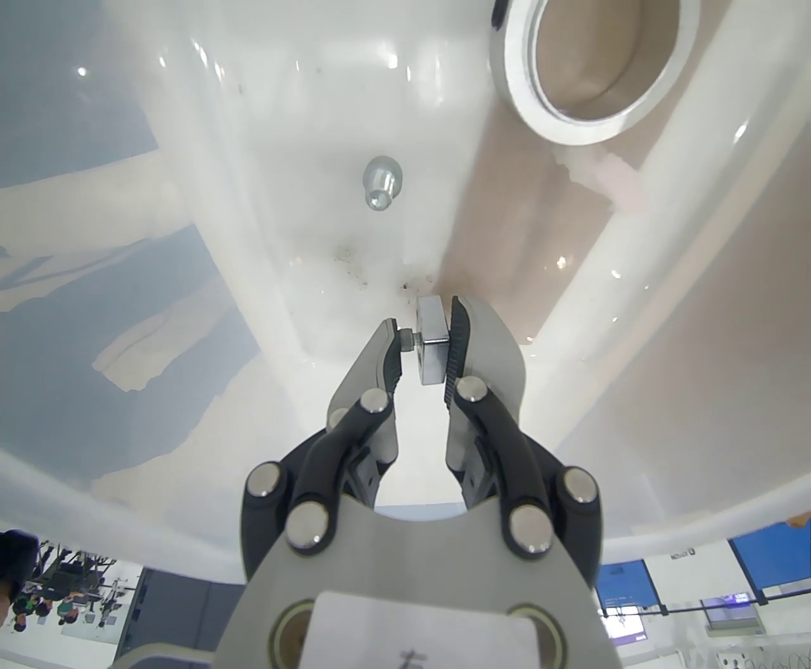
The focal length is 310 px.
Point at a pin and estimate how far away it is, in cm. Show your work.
Pixel: (381, 180)
Edge pixels: (382, 156), (382, 210)
Span in the image = 210 - 156 = 54 px
Physical span ≈ 1.7 cm
Depth = focal length * physical span / span in the image = 310 * 1.7 / 54 = 9.8 cm
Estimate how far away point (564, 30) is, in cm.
7.8
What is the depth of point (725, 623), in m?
2.52
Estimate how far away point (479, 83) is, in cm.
8.4
